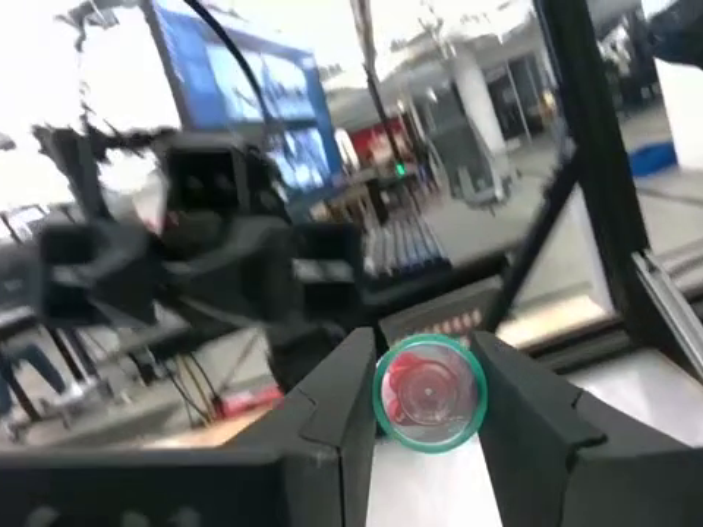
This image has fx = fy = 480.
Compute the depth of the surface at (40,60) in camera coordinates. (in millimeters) 3356 millimeters
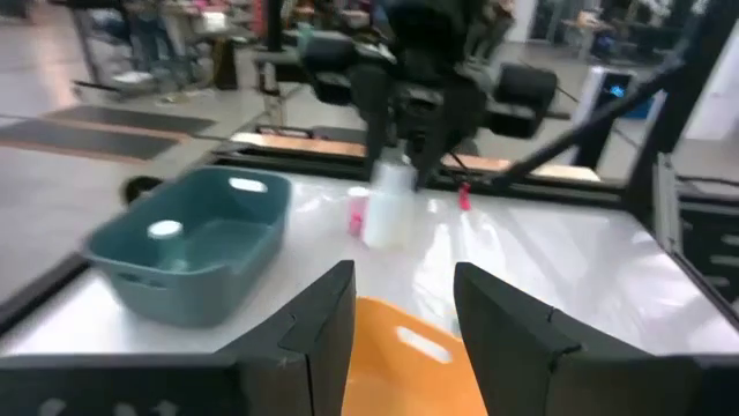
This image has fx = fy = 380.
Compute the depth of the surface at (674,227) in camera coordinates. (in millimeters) 540 millimeters
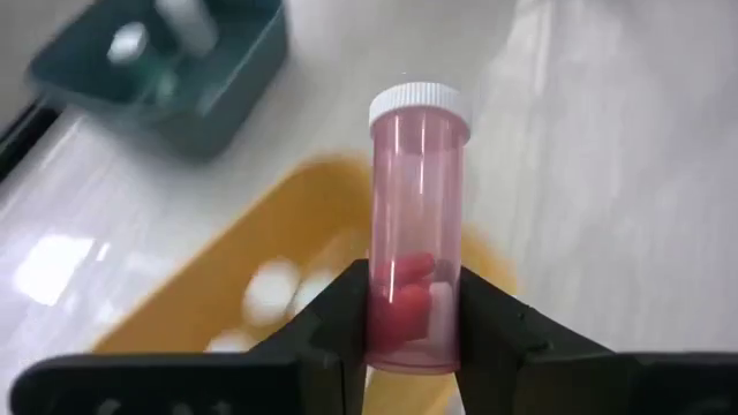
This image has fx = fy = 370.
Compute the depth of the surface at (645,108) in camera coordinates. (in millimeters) 314 millimeters
